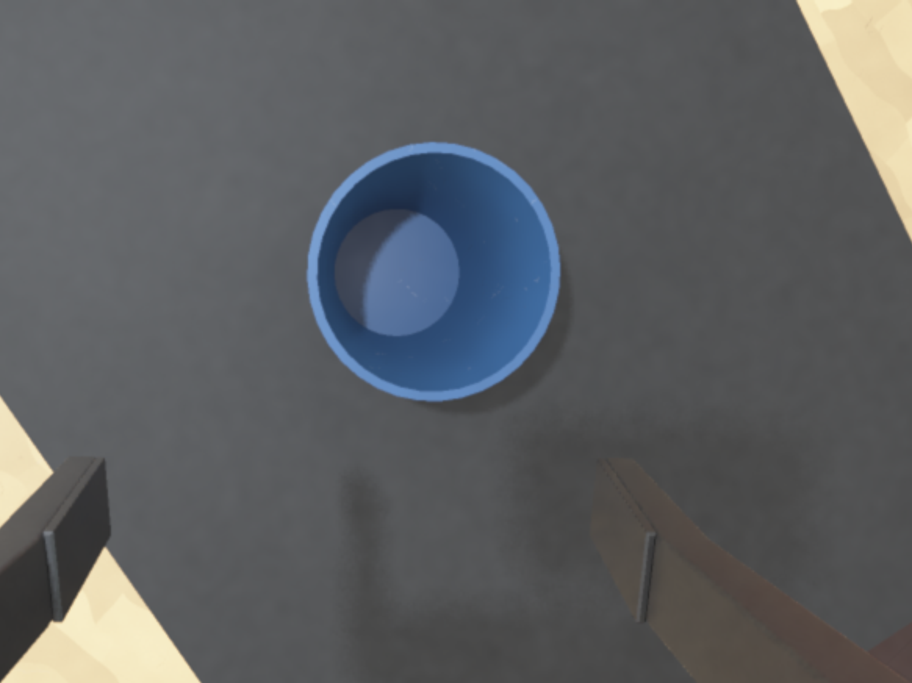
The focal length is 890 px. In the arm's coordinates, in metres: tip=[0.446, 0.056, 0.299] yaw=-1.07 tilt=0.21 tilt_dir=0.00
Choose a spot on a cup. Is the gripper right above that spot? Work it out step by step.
Cup: at (434, 271)
Spot straight below the gripper: (295, 358)
Offset right in the image ≈ 0.056 m
Offset up in the image ≈ 0.036 m
Image right, in the arm's axes = (cos(yaw), sin(yaw)) = (cos(-1.07), sin(-1.07)) = (0.480, -0.877)
Image up, in the arm's axes = (-sin(yaw), cos(yaw)) = (0.877, 0.480)
Move = offset right × image right + offset up × image up = 0.056 × (0.480, -0.877) + 0.036 × (0.877, 0.480) = (0.058, -0.032) m
Goal = tip + move = (0.446, 0.056) + (0.058, -0.032) = (0.504, 0.024) m
Distance to move = √(0.058² + (-0.032)²) = 0.066 m
Lined up (within 0.02 m)? 0.066 ≥ 0.02, so no
